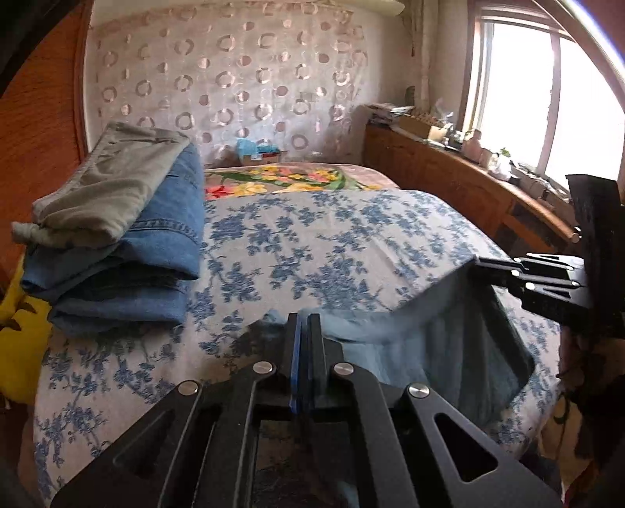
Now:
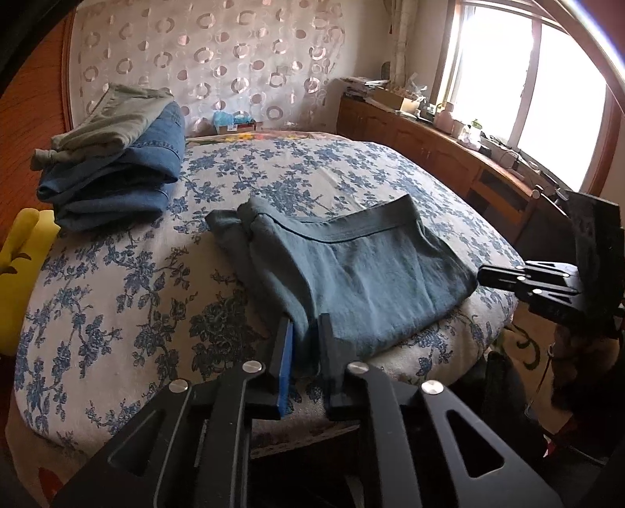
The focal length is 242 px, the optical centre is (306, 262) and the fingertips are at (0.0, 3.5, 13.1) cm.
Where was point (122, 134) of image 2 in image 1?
[110, 221]
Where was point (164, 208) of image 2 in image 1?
[183, 314]
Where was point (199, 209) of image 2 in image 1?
[230, 313]
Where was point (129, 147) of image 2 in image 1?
[123, 237]
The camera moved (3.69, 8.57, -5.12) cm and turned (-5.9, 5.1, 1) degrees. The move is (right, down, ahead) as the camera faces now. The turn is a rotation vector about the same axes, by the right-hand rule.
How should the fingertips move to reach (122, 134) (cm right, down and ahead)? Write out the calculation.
Same point in image 1: (110, 221)
Lens distortion: too large to triangulate
Estimated depth ≈ 15.4 cm
Right of the camera ≈ -17.5 cm
Down from the camera ≈ -12.2 cm
From the fingertips = (right, down, depth) - fingertips = (-17.5, -12.2, 15.4) - (0.0, 3.5, 13.1) = (-17.5, -15.7, 2.3) cm
Between the fingers? no
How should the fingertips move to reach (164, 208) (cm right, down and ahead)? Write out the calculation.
Same point in image 1: (183, 314)
Lens distortion: too large to triangulate
Estimated depth ≈ 22.4 cm
Right of the camera ≈ -15.4 cm
Down from the camera ≈ -5.9 cm
From the fingertips = (right, down, depth) - fingertips = (-15.4, -5.9, 22.4) - (0.0, 3.5, 13.1) = (-15.4, -9.4, 9.3) cm
Between the fingers? no
